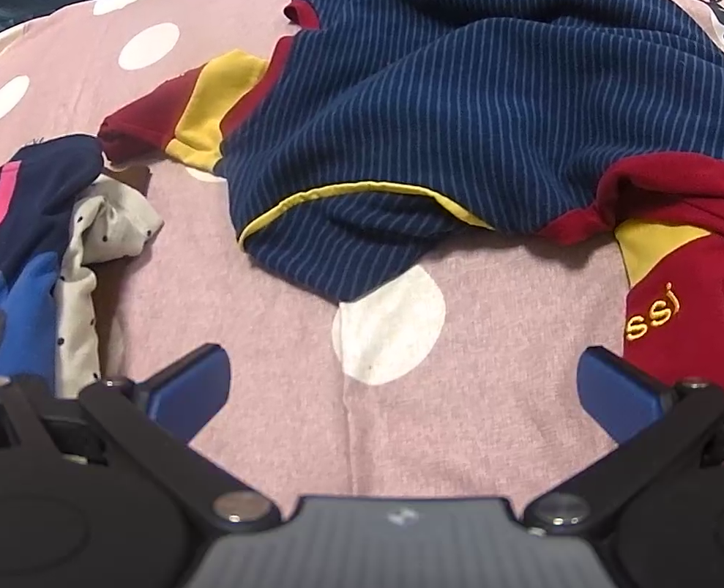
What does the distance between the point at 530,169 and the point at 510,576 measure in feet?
0.82

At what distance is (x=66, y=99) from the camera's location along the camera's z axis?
47.4cm

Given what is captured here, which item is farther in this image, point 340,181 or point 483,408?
point 340,181

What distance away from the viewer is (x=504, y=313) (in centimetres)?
27.3

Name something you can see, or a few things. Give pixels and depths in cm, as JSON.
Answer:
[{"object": "pink dotted bedcover", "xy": [264, 334], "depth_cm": 30.9}]

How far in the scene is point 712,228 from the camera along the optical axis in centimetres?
20.3

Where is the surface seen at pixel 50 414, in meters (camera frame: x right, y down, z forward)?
(-0.057, 0.024, 0.086)

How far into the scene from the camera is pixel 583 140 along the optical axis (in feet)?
0.90

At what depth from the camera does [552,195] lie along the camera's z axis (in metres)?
0.27

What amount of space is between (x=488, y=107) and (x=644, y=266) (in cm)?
12.6

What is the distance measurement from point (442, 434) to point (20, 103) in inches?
21.97

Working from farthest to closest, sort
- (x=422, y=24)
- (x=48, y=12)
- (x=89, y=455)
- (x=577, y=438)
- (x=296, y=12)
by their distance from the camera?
(x=48, y=12), (x=296, y=12), (x=422, y=24), (x=577, y=438), (x=89, y=455)

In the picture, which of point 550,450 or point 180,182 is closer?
point 550,450

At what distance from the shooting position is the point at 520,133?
280 millimetres

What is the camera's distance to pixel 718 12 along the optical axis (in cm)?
28.8

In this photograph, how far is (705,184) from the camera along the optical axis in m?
0.21

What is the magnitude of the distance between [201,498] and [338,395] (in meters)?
0.21

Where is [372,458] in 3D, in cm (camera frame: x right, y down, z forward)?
(0.5, 8.2, 26.0)
